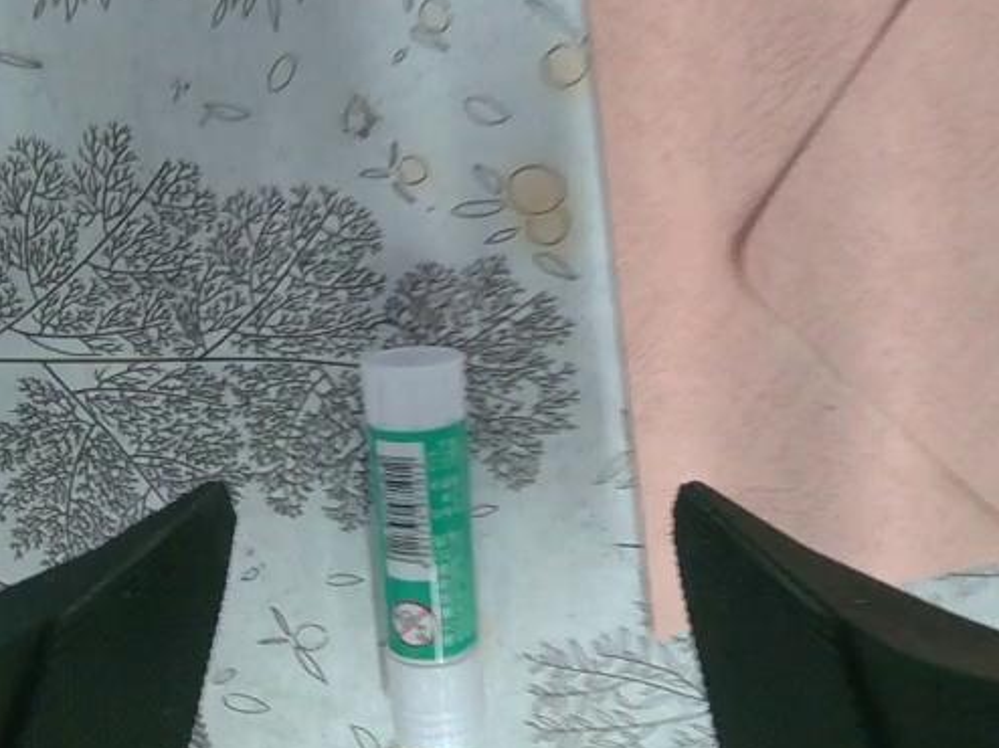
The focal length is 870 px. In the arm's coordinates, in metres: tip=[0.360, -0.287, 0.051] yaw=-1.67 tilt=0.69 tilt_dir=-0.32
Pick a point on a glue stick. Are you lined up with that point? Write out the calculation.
Glue stick: at (411, 377)
Where the gripper would land if it went straight down: (446, 466)
Gap right in the image ≈ -0.007 m
Gap up in the image ≈ 0.017 m
Image right, in the arm's axes = (cos(yaw), sin(yaw)) = (cos(-1.67), sin(-1.67)) = (-0.099, -0.995)
Image up, in the arm's axes = (-sin(yaw), cos(yaw)) = (0.995, -0.099)
Move = gap right × image right + gap up × image up = -0.007 × (-0.099, -0.995) + 0.017 × (0.995, -0.099) = (0.018, 0.005) m
New position = tip + move = (0.360, -0.287) + (0.018, 0.005) = (0.378, -0.282) m
Distance to move = √(0.018² + 0.005²) = 0.019 m
Lined up (within 0.02 m)? 0.019 < 0.02, so yes
